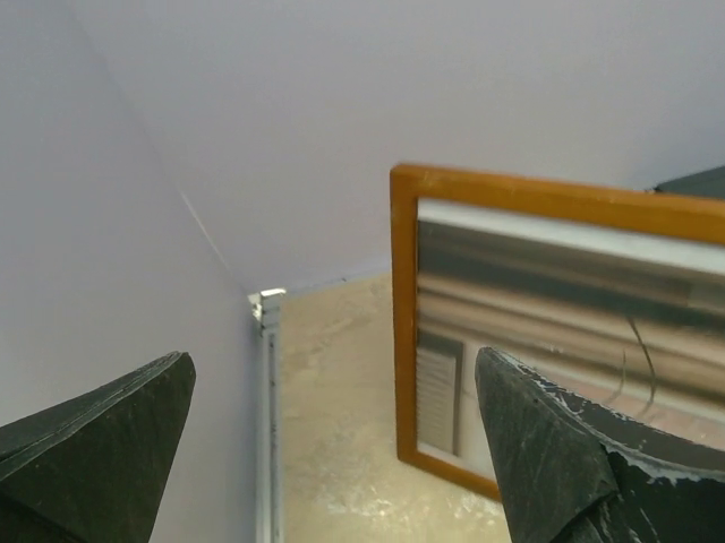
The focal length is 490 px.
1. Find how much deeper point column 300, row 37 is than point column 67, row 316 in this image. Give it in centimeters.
Roughly 14.9cm.
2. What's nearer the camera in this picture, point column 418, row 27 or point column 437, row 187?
point column 437, row 187
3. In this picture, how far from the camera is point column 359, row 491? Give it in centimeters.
Close to 53.2cm.
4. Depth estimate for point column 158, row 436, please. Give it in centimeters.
That's 11.8cm.
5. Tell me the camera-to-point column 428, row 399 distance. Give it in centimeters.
I'd estimate 47.2cm.
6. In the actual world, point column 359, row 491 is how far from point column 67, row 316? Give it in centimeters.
That's roughly 34.8cm.
